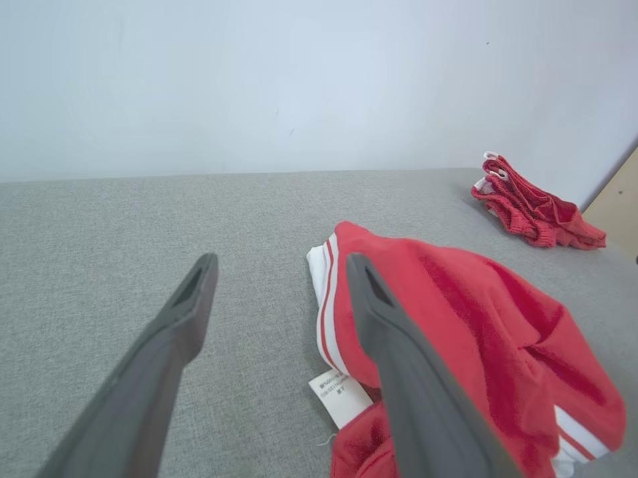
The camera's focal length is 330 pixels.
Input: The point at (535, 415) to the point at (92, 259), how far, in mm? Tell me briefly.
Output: The distance from the point at (535, 415) to the point at (92, 259) is 287 mm.
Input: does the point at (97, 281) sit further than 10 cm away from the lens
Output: Yes.
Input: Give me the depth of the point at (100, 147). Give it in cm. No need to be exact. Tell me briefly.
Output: From the viewpoint of this photo, the point at (100, 147) is 43 cm away.
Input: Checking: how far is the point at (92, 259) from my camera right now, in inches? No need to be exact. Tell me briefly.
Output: The point at (92, 259) lies at roughly 9 in from the camera.
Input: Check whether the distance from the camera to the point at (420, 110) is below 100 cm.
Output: Yes.
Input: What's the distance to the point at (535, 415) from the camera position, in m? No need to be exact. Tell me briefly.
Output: The distance between the lens and the point at (535, 415) is 0.16 m.
